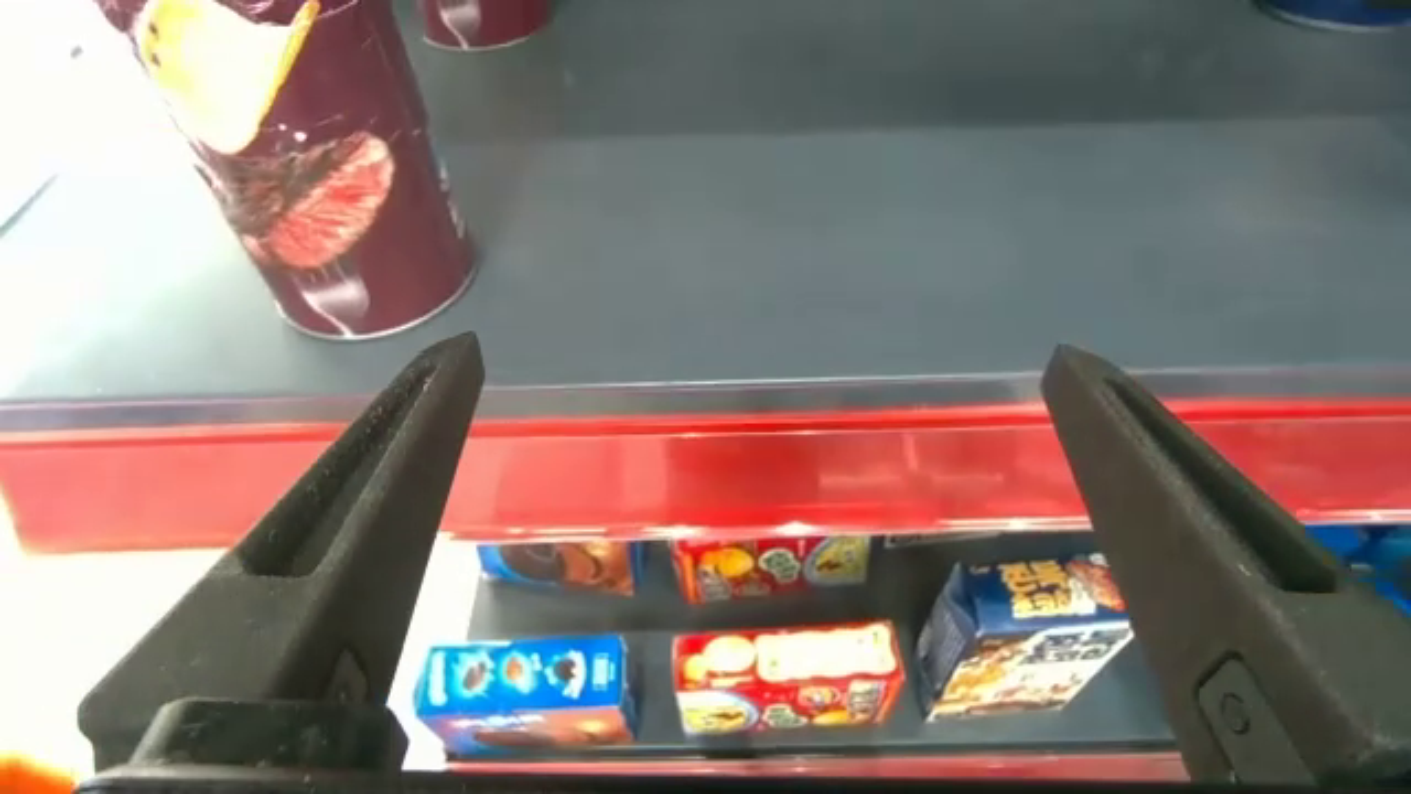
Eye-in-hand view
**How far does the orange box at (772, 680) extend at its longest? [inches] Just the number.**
6.0

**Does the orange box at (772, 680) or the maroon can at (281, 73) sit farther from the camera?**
orange box

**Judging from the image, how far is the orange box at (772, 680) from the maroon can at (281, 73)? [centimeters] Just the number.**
42.7

